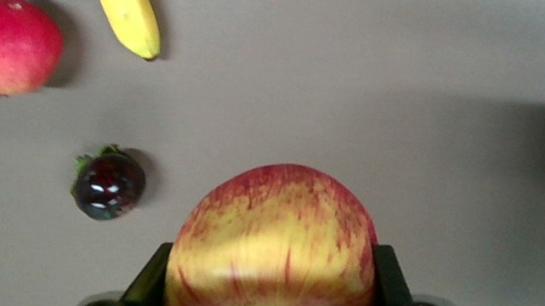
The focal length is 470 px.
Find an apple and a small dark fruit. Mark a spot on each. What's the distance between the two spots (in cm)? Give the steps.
Apple: at (272, 249), depth ≈ 11.9 cm
Small dark fruit: at (108, 183), depth ≈ 40.5 cm
Gap across the image ≈ 16.5 cm
Depth gap = 40.5 - 11.9 = 28.6 cm
Distance = √(gap across the image² + depth gap²) = √(16.5² + 28.6²) = 33.0 cm
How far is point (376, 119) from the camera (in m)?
0.425
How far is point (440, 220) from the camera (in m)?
0.449
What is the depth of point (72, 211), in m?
0.467
